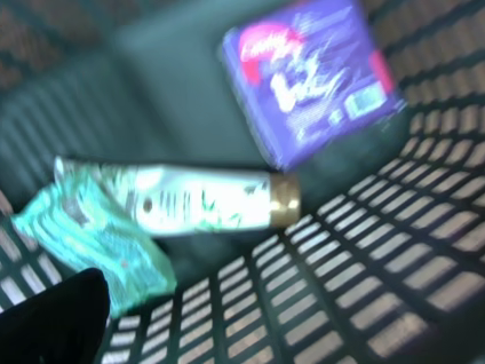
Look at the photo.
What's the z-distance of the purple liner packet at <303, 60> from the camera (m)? 0.307
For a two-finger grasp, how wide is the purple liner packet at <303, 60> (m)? 0.124
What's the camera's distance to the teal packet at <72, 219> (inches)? 11.3
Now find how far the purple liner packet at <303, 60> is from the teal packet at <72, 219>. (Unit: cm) 22.2
